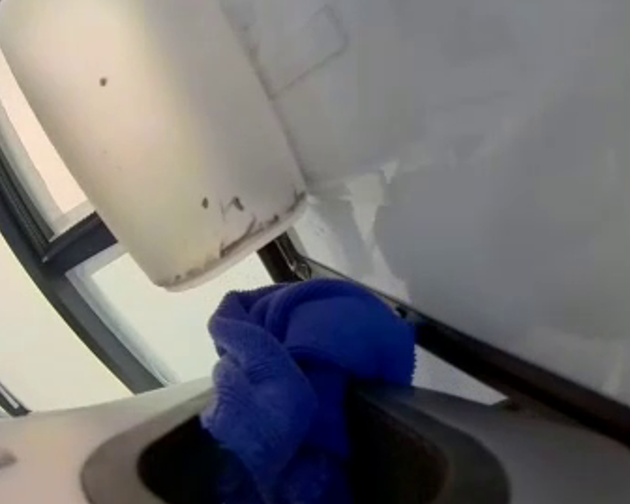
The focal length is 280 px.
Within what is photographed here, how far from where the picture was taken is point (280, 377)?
0.250ft

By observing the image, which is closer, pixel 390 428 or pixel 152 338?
pixel 390 428

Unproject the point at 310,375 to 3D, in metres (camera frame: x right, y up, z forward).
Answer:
(-0.001, -0.039, 0.086)

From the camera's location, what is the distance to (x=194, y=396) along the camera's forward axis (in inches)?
2.90

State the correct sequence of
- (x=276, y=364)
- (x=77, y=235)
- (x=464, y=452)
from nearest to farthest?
(x=464, y=452) < (x=276, y=364) < (x=77, y=235)

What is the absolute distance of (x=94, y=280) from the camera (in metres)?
0.792

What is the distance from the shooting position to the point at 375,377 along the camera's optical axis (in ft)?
0.300

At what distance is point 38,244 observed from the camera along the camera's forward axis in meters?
0.695

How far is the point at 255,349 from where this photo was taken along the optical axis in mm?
80

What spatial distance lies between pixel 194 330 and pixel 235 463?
96.9cm

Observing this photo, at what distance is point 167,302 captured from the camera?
857 mm

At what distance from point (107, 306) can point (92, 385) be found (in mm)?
392

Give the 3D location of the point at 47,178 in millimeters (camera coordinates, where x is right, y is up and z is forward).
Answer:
(-831, 218, 653)

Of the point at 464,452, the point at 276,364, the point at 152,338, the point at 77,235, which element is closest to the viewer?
the point at 464,452

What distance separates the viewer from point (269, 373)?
76mm

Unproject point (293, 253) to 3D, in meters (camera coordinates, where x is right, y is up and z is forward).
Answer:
(-0.016, -0.001, 0.209)

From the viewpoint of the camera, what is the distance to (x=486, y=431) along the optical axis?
0.058 metres

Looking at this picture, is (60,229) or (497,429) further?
(60,229)

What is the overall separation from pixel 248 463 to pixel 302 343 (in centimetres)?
3.7

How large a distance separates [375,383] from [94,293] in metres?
1.065

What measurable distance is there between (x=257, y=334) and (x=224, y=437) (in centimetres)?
3.1

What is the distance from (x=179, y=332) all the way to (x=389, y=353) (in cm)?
99.7
